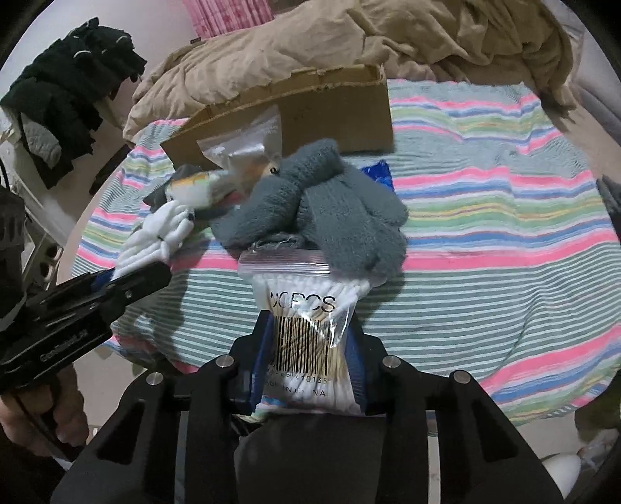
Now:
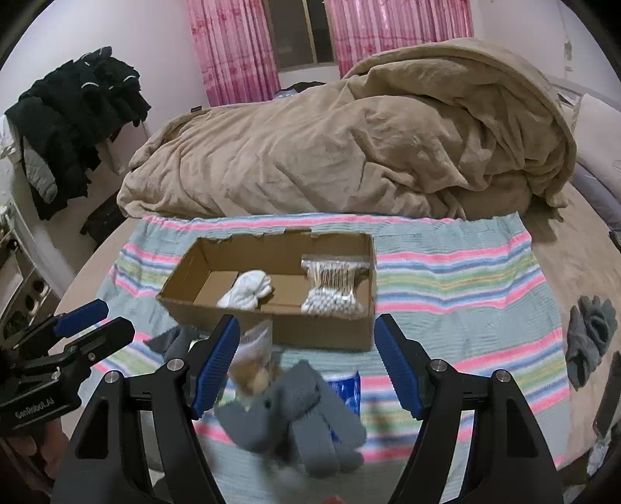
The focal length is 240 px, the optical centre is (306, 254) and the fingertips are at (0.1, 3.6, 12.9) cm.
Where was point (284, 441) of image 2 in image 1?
[294, 222]
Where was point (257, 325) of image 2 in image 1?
[262, 114]
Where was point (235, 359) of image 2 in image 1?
[239, 150]
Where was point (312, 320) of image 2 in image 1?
[322, 97]
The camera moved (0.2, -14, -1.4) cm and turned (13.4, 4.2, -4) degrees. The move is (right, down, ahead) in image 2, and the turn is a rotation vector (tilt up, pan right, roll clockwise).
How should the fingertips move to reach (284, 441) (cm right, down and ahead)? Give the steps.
Match in image 1: (294, 222)
Lens distortion: too large to triangulate
Depth by eye ≈ 15.0 cm
Right of the camera ≈ -1.8 cm
Down from the camera ≈ 15.1 cm
From the fingertips = (right, down, depth) - fingertips = (-1.8, 15.1, 15.0) - (0.1, 3.6, 12.9) = (-1.9, 11.5, 2.1) cm
If I closed now, would that point be between the fingertips? no
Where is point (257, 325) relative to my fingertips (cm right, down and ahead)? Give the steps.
Match in image 1: (262, 114)
Lens distortion: too large to triangulate
Depth by eye ≈ 20.9 cm
Right of the camera ≈ -4.5 cm
Down from the camera ≈ 6.5 cm
From the fingertips = (right, down, depth) - fingertips = (-4.5, 6.5, 20.9) - (0.1, 3.6, 12.9) = (-4.6, 2.9, 8.0) cm
If I closed now, would that point be between the fingertips? no
